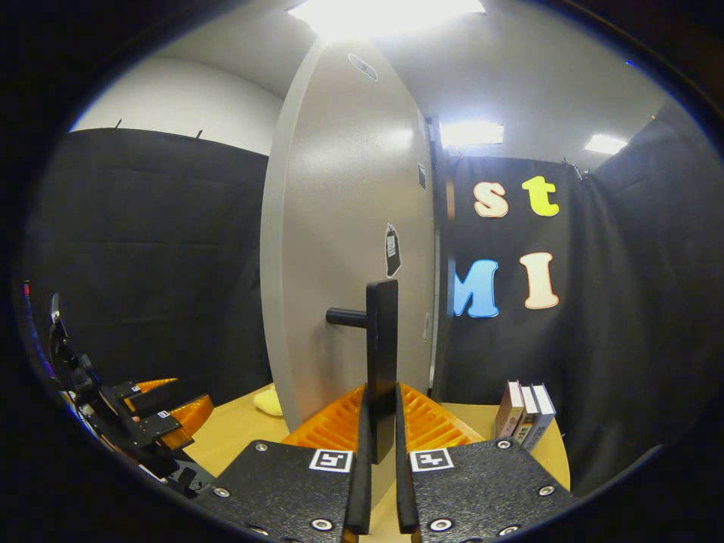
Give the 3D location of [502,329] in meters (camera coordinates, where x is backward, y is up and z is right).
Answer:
(-0.897, -0.293, 0.617)

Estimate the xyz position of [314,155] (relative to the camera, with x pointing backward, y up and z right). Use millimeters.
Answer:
(-122, 76, -29)

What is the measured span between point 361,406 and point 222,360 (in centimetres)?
100.3

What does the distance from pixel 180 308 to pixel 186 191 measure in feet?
1.640

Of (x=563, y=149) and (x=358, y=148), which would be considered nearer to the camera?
(x=358, y=148)

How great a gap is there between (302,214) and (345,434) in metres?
0.124

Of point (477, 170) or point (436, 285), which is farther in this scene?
point (477, 170)

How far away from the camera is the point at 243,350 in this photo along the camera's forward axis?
3.038 feet

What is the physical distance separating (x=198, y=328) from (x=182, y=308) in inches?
4.45

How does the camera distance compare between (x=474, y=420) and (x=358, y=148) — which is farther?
(x=474, y=420)

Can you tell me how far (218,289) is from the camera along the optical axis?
846 mm

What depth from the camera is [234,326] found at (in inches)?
35.63

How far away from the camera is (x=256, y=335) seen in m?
0.993

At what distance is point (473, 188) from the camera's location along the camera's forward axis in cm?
104.3

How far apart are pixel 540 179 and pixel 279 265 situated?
1389 millimetres

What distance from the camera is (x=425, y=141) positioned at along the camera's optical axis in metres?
0.371

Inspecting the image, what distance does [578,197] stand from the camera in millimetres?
802

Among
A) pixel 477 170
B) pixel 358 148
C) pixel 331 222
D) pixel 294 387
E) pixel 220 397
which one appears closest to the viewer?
pixel 294 387

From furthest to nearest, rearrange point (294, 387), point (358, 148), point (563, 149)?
point (563, 149) → point (358, 148) → point (294, 387)

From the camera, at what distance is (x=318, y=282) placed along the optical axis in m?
0.128

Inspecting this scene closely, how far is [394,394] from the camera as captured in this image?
0.129 meters

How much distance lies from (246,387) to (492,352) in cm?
115.4

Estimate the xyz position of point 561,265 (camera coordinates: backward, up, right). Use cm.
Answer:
(-82.2, 3.7, 91.4)
